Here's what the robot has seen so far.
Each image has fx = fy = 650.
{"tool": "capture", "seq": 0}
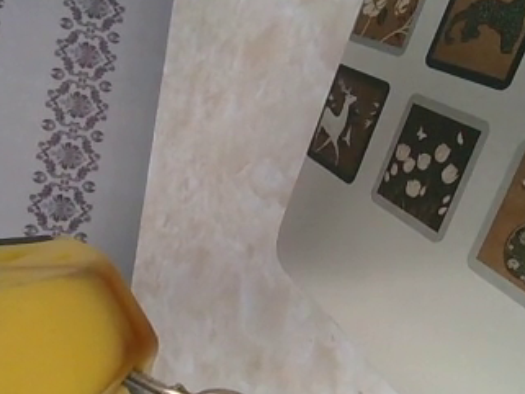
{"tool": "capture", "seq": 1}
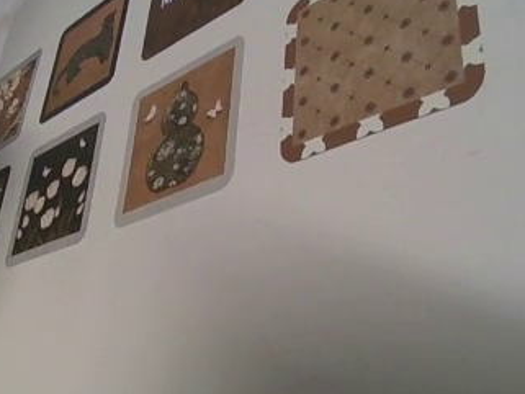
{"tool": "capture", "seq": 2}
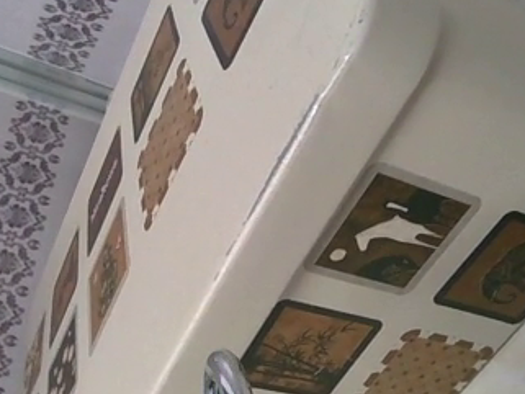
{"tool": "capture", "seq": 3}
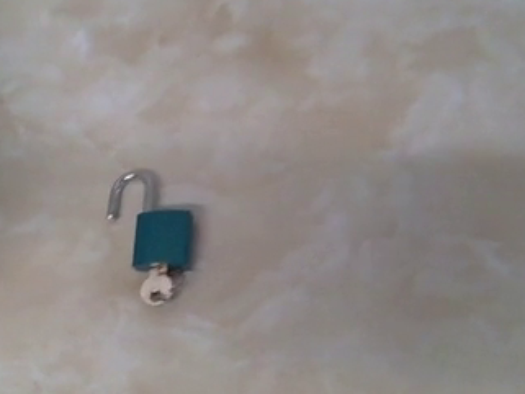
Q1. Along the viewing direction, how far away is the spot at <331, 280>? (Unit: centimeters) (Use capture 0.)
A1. 23.9

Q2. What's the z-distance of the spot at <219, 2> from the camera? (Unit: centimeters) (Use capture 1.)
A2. 15.8

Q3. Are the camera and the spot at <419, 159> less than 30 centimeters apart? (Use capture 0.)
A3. Yes

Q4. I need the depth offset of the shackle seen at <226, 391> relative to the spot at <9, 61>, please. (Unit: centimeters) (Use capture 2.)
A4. -72.6

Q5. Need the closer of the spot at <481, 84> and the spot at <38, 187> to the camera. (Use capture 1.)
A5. spot at <481, 84>

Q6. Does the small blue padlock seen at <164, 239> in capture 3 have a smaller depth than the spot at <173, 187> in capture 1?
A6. No

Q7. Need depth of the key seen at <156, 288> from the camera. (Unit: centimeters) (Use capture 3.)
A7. 26.2

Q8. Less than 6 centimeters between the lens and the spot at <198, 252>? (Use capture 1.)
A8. No

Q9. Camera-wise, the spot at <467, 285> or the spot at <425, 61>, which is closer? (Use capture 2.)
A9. spot at <425, 61>

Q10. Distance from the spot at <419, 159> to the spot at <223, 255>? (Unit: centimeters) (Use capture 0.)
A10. 30.9

